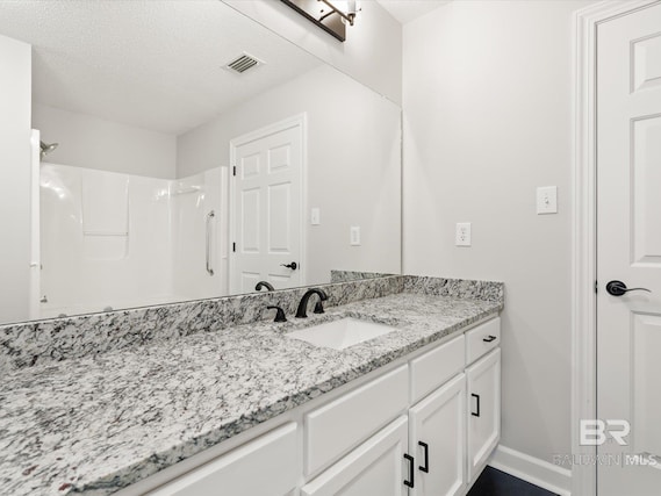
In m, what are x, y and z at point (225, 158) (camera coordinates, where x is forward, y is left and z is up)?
(1.28, 0.39, 0.33)

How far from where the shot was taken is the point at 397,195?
2063mm

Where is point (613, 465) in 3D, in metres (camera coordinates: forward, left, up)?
(1.46, -1.18, -0.90)

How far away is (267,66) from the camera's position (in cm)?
140

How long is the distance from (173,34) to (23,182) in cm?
63

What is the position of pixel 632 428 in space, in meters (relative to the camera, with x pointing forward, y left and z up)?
(1.43, -1.23, -0.73)

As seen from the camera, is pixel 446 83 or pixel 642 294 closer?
pixel 642 294

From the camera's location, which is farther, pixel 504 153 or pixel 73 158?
pixel 504 153

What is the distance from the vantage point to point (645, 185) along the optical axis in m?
1.39

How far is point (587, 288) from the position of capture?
4.95 feet

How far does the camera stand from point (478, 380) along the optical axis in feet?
4.91

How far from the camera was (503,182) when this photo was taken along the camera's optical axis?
1.73 m

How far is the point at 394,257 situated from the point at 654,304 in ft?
3.67

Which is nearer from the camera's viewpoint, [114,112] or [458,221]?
[114,112]

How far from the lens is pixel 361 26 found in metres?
1.84

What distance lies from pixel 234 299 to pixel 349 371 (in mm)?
584

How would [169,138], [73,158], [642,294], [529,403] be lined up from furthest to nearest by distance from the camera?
[529,403] > [642,294] > [169,138] > [73,158]

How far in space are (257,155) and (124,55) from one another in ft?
1.78

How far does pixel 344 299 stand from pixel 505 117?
47.0 inches

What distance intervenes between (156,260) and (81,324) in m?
0.26

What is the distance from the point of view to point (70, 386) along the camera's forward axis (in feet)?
2.31

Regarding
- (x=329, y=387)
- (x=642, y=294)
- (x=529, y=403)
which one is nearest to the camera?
(x=329, y=387)

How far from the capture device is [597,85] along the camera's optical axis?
1.48 meters
